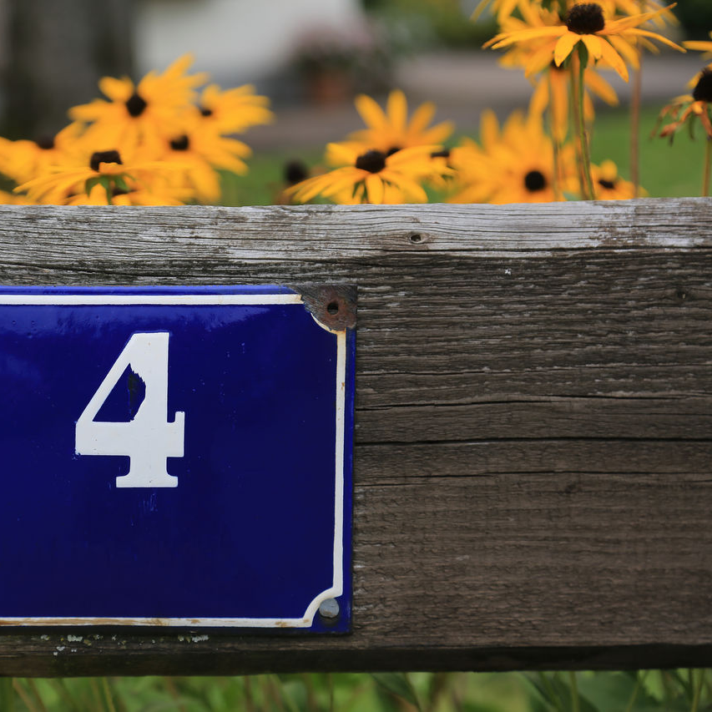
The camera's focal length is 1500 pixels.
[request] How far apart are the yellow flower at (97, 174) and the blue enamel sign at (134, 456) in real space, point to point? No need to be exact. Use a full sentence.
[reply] A string stretched from the yellow flower at (97, 174) to the blue enamel sign at (134, 456) would measure 13 cm.
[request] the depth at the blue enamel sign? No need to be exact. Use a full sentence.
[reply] Relative to the camera, the blue enamel sign sits at a depth of 50 cm.
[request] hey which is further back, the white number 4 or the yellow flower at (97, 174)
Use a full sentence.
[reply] In this photo, of the white number 4 and the yellow flower at (97, 174), the more distant one is the yellow flower.
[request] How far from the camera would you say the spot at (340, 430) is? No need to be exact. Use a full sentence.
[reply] Looking through the camera, the spot at (340, 430) is about 50 cm away.
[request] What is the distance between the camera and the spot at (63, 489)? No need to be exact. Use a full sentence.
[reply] The distance from the camera to the spot at (63, 489) is 50 cm.
